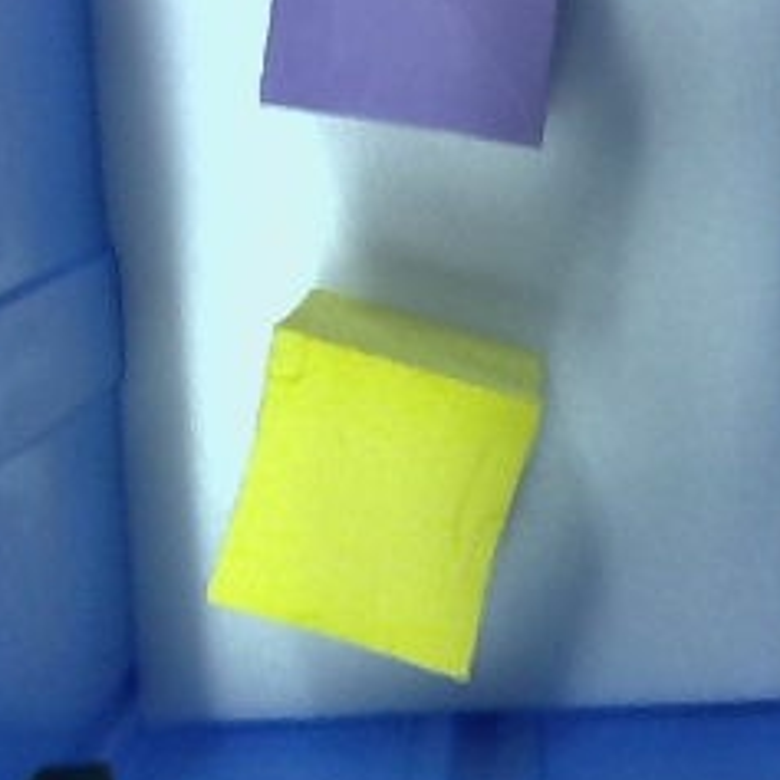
The span of the yellow block from edge to edge is 5.6 cm.
The yellow block sits 32.8 cm from the camera.
